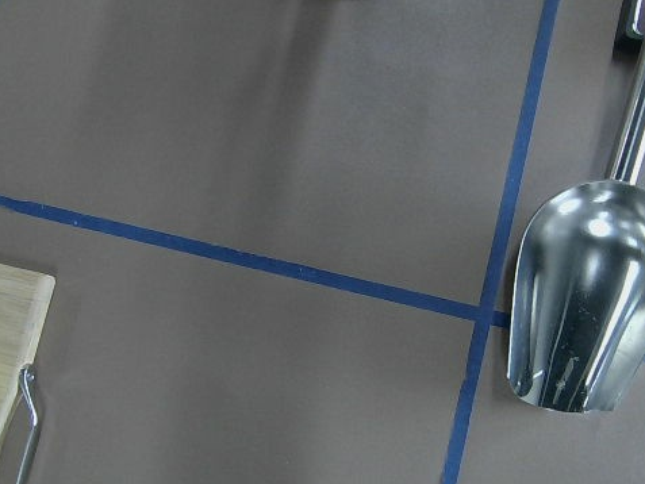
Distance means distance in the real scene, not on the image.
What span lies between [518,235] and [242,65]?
227 mm

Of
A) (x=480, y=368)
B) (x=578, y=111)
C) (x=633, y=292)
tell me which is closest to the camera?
(x=633, y=292)

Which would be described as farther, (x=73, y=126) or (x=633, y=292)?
(x=73, y=126)

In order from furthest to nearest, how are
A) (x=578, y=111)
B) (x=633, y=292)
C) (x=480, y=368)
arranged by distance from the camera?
(x=578, y=111), (x=480, y=368), (x=633, y=292)

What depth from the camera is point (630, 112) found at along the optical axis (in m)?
0.40

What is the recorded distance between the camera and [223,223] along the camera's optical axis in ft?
1.42

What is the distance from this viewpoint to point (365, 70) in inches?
17.65

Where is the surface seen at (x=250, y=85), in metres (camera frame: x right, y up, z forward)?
(-0.051, 0.112, 0.448)

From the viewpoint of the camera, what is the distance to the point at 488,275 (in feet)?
1.39

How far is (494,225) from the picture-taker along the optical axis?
0.43 meters

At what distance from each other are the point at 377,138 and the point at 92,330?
9.36 inches

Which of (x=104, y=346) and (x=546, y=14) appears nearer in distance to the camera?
(x=104, y=346)

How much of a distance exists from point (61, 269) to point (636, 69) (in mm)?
400

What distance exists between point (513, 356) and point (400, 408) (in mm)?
80

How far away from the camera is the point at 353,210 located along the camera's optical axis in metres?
0.43

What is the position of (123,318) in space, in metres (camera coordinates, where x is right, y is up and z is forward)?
(-0.136, -0.052, 0.423)

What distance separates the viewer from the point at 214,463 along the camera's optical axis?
40.7cm

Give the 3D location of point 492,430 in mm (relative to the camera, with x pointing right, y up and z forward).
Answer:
(111, -123, 408)

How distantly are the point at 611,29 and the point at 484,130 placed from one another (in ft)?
0.38

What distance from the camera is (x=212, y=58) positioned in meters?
0.45

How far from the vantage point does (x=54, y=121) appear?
44.6cm

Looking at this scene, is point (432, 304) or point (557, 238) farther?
point (432, 304)

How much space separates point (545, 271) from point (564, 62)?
15.6 cm
